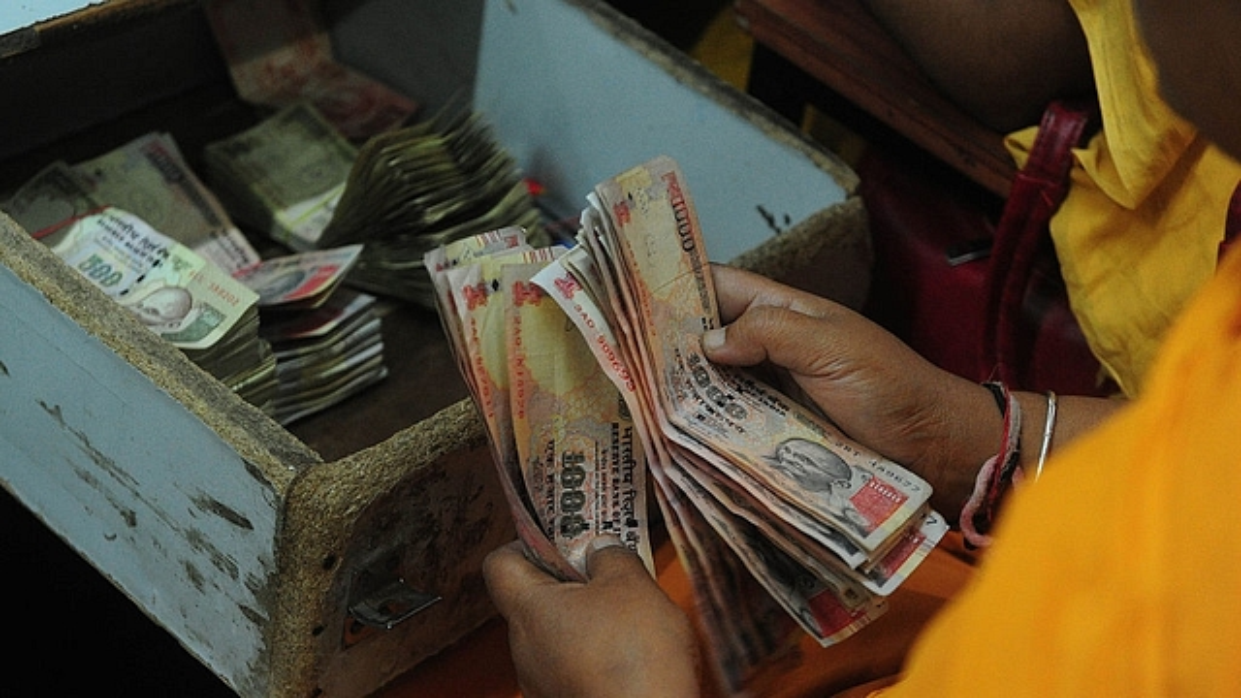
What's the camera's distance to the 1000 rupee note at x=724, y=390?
758 mm.

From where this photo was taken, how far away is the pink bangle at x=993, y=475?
766 mm.

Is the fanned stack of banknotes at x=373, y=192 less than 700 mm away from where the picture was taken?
No.

